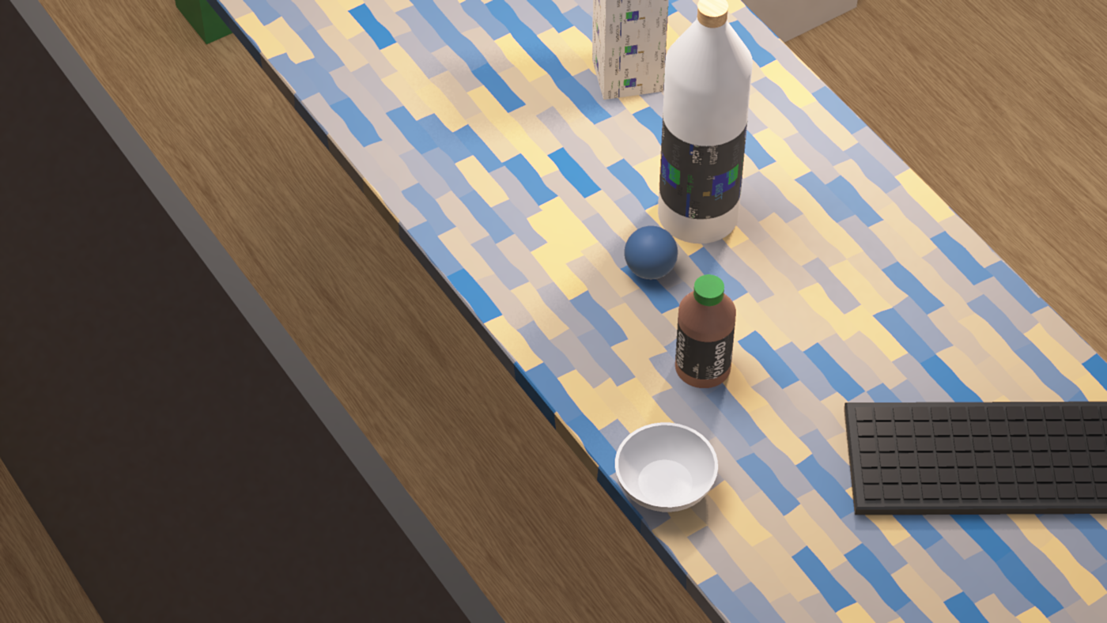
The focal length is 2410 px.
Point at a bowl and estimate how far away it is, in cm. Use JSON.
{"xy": [666, 466], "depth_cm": 240.1}
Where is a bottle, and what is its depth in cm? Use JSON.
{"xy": [704, 128], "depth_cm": 244.6}
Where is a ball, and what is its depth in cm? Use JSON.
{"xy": [651, 252], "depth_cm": 251.5}
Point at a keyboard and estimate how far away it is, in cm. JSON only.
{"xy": [977, 458], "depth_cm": 239.2}
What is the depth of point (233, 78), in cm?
393.4
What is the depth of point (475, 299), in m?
2.54
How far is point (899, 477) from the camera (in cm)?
238.1
